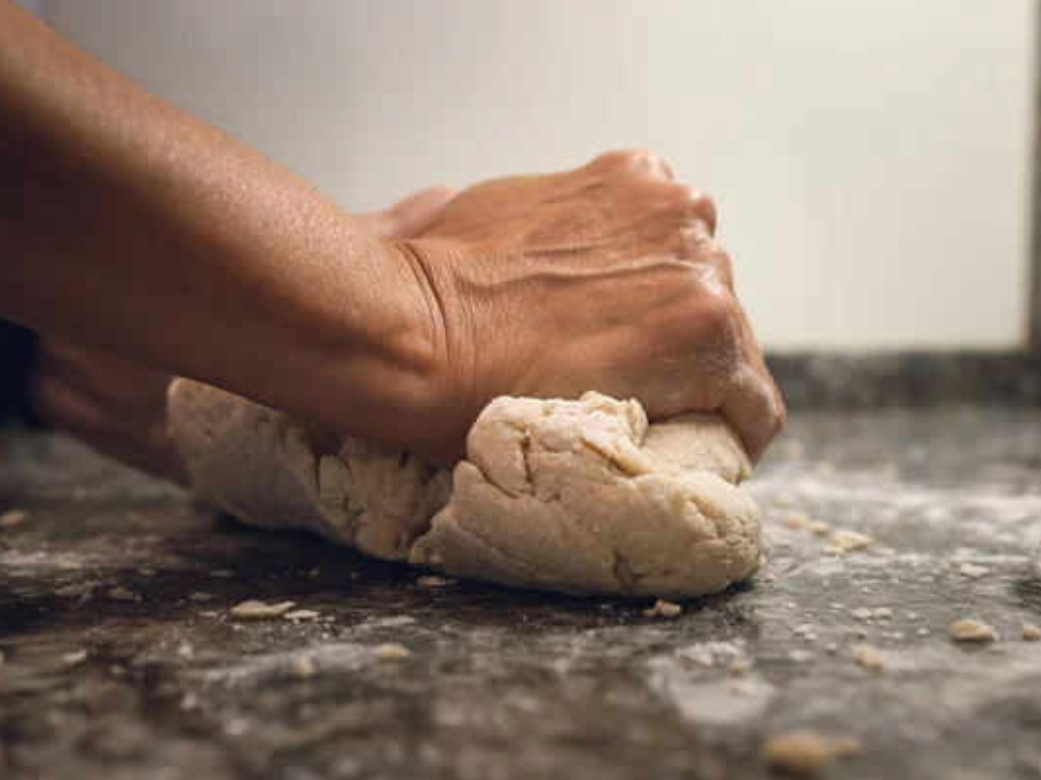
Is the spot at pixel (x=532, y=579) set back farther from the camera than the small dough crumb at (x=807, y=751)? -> Yes.
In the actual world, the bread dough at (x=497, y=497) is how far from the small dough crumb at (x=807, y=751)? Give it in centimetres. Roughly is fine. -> Just about 12 centimetres.
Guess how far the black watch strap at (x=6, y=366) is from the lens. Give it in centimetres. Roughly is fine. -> The depth is 50 centimetres.
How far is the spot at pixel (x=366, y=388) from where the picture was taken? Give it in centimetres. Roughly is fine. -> About 36 centimetres.
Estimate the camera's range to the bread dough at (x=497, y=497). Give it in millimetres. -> Maybe 356 millimetres.
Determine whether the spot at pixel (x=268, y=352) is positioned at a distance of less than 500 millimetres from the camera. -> Yes.
